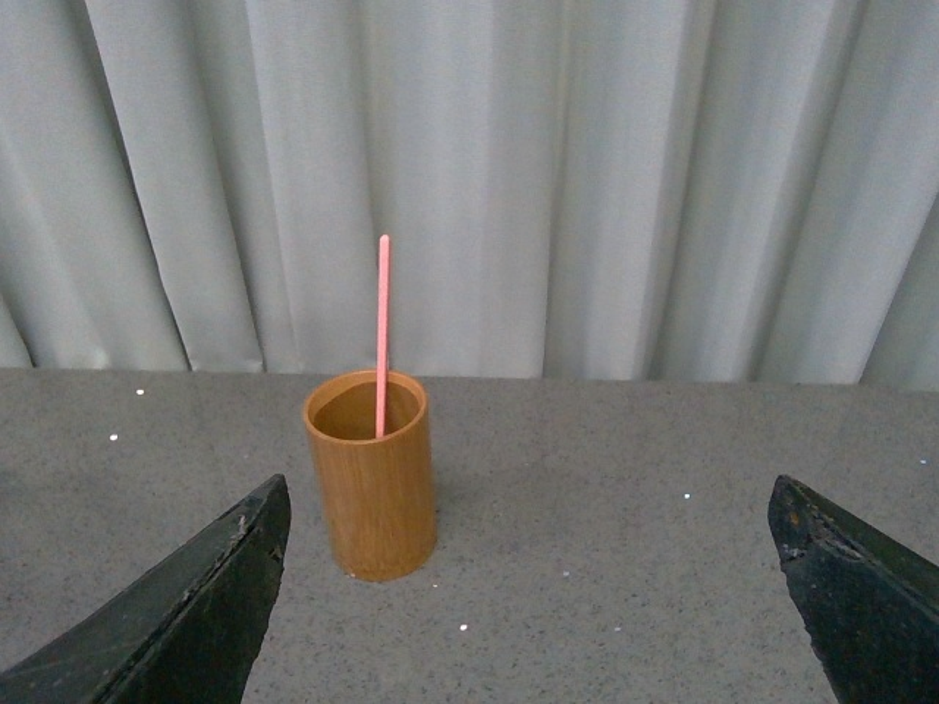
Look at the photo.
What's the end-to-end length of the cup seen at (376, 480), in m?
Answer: Approximately 0.149 m.
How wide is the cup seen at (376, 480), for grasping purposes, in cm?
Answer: I'd say 7.4 cm.
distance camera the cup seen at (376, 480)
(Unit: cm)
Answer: About 36.7 cm.
